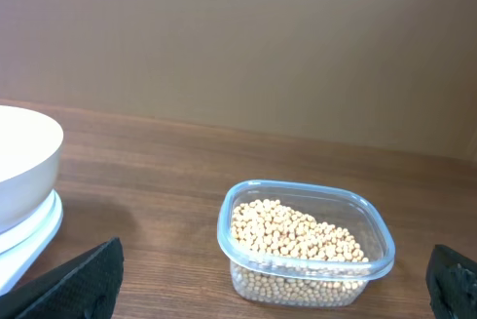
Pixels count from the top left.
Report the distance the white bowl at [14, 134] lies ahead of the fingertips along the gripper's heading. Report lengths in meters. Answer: 0.225 m more.
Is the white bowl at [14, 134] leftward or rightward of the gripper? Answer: Should be left.
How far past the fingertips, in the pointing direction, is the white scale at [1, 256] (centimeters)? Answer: The white scale at [1, 256]: 12.2 cm.
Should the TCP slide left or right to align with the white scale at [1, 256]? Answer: That's left.
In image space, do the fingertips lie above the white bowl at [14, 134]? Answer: No.
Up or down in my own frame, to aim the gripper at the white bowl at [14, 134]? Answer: In the gripper's own frame, pointing straight at the white bowl at [14, 134] requires the gripper to move down.
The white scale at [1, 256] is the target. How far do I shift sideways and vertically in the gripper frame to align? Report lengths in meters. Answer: Shift 0.227 m to the left and 0.121 m down.
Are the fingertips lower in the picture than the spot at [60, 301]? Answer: No.
